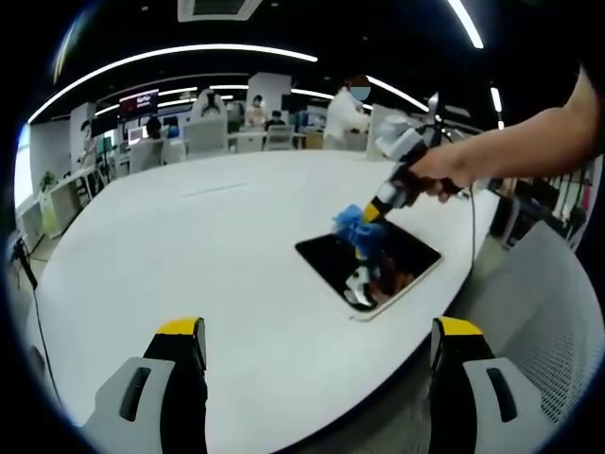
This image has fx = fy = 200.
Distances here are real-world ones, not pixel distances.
* **range point (x=250, y=300) to point (x=407, y=316):** 19.1 centimetres
* **point (x=407, y=316)-to-point (x=438, y=275) depth gap:** 6.7 centimetres
* **distance camera to point (x=250, y=300):** 21.8 centimetres
* **nearest to cam (point (x=401, y=92)|point (x=423, y=288)):** Point (x=423, y=288)
* **point (x=391, y=98) distance to camera:** 473.8 centimetres
* **point (x=438, y=192) z distance from camera:** 28.4 centimetres
